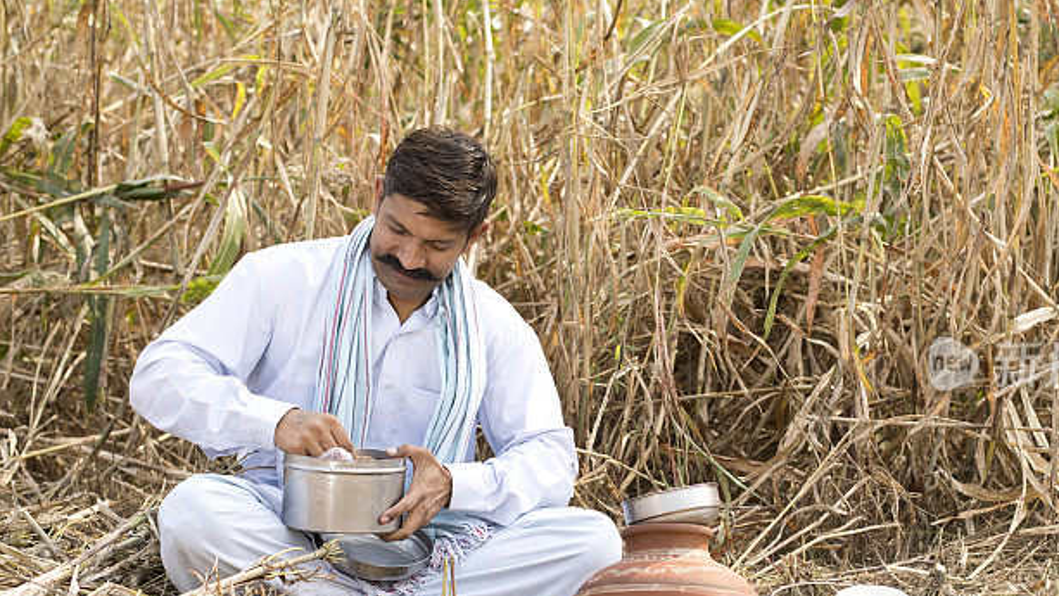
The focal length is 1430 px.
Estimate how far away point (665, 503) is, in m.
2.639
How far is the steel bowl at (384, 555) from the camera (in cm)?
289.2
